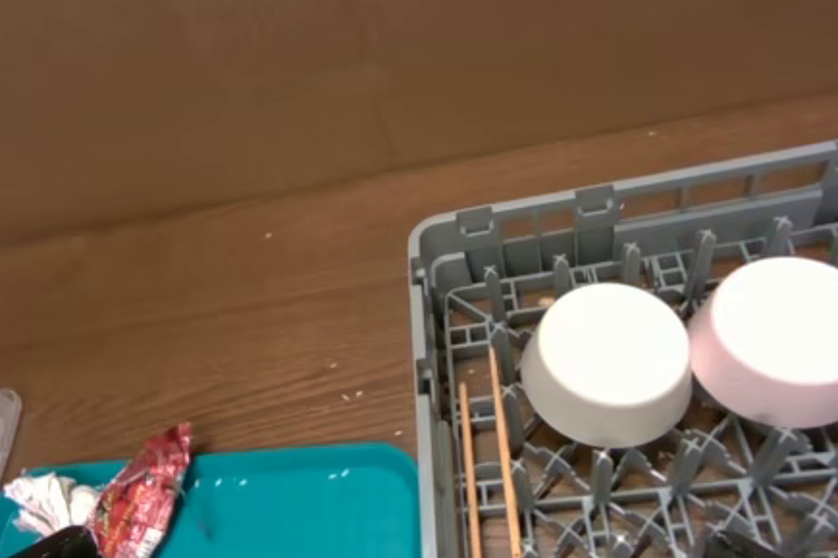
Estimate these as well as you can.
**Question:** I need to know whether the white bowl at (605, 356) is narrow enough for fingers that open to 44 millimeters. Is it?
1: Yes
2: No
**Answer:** 2: No

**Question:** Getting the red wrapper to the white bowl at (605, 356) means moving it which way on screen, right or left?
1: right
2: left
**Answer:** 1: right

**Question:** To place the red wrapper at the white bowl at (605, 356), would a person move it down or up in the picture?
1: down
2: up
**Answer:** 2: up

